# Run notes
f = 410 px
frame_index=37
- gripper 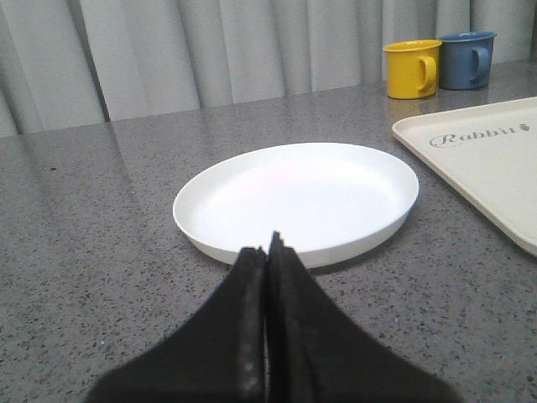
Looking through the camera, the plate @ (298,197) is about 34.7cm away.
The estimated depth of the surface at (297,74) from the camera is 71.1cm.
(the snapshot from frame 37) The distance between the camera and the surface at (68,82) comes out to 67.2cm.
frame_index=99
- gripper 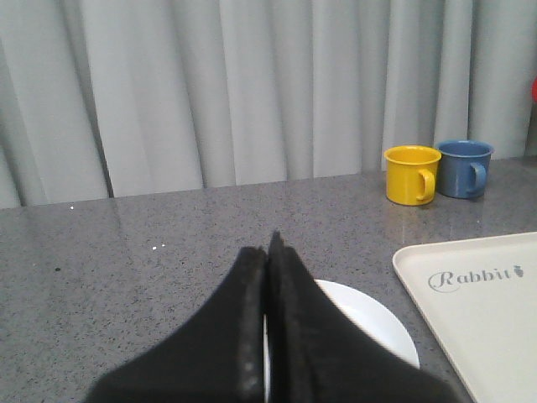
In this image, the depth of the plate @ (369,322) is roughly 37.3cm.
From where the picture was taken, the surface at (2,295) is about 47.6cm away.
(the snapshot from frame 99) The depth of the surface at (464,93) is 69.5cm.
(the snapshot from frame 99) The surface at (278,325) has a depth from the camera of 8.6cm.
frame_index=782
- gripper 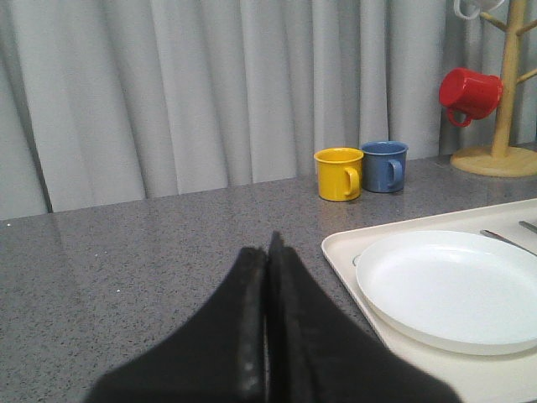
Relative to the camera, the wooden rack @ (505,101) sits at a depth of 70.4cm.
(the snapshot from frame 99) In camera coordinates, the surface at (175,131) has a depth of 66.9cm.
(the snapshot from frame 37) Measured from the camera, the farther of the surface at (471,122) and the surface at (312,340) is the surface at (471,122).
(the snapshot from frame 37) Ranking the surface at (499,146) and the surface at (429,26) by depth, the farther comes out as the surface at (429,26).
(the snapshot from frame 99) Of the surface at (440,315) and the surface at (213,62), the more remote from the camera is the surface at (213,62).
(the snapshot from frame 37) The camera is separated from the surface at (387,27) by 67.8cm.
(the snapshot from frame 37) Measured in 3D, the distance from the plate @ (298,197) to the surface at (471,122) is 23.3cm.
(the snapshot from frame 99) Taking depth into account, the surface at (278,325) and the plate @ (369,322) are 31.5cm apart.
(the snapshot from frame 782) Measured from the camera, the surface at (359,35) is 73.9cm away.
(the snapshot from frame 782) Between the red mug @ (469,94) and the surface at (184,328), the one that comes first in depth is the surface at (184,328).
